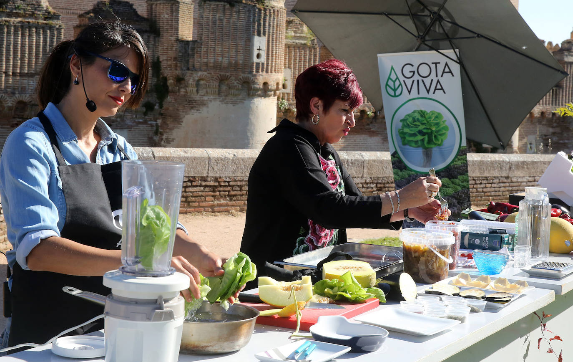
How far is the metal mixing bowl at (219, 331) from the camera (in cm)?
149.9
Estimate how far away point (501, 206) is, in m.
3.836
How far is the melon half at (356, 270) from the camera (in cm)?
210.5
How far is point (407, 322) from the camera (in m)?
1.794
